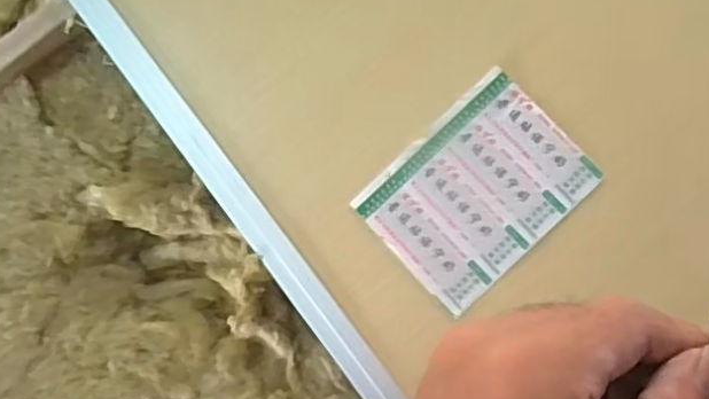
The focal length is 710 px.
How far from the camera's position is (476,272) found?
1.169 ft

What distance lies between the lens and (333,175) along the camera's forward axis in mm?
371

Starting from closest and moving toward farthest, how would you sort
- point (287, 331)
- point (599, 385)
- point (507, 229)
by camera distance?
point (599, 385), point (507, 229), point (287, 331)

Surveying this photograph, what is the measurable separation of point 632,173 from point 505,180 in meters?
0.063

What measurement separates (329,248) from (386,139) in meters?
0.064

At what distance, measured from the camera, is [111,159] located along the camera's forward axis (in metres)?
0.423

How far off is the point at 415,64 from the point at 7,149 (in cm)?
24.9

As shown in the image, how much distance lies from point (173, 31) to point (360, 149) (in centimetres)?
12.3

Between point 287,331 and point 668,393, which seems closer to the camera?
point 668,393

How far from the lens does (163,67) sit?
1.284ft

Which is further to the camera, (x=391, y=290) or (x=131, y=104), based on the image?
(x=131, y=104)

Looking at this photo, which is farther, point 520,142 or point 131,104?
point 131,104

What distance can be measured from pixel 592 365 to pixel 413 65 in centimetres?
20.9

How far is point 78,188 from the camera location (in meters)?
0.421

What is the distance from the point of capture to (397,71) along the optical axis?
372 millimetres

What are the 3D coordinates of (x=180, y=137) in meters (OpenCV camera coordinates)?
(-0.094, -0.034, 0.392)

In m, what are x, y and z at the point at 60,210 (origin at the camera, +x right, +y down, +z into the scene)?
(-0.172, 0.006, 0.425)

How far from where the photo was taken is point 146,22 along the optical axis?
0.395m

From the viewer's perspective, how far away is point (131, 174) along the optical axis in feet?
1.388

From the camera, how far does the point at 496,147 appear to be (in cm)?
36.1

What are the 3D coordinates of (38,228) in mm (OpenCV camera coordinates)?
(-185, 17, 427)

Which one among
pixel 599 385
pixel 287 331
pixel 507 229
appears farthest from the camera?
pixel 287 331

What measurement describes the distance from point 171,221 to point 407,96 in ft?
0.497
